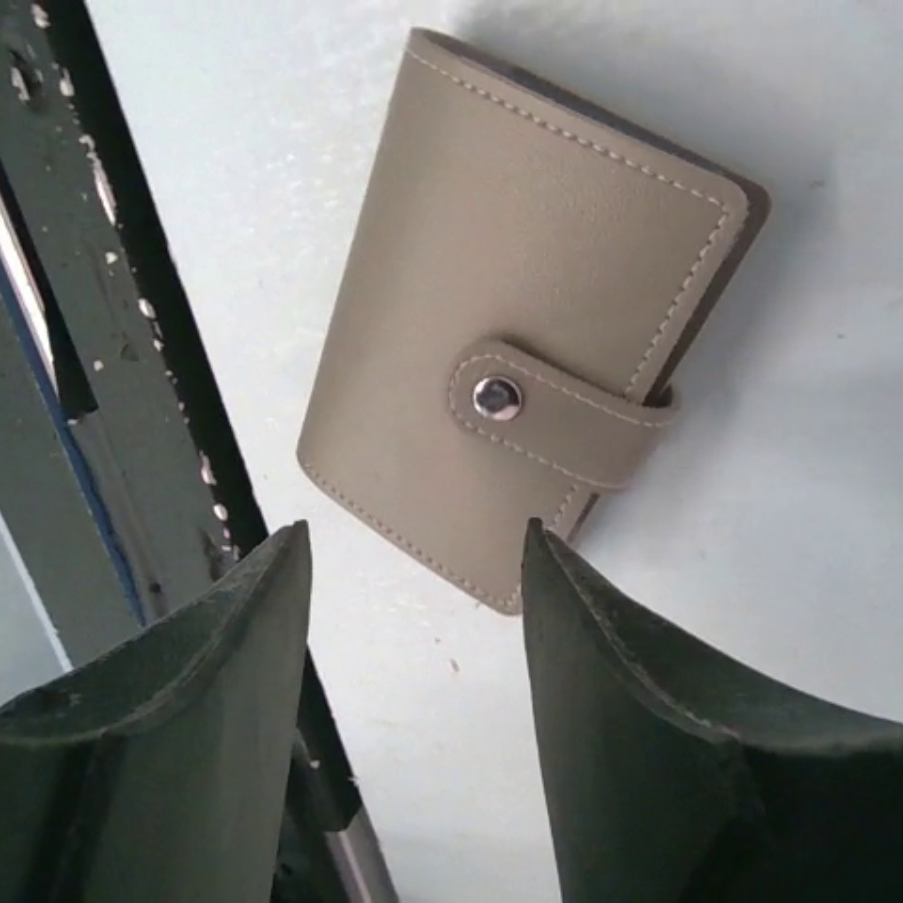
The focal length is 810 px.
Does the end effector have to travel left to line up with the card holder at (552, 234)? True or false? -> False.
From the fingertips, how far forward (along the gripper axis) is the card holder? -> 1.7 in.
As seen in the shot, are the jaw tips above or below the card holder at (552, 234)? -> Below.
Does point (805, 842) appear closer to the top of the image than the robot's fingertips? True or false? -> False.
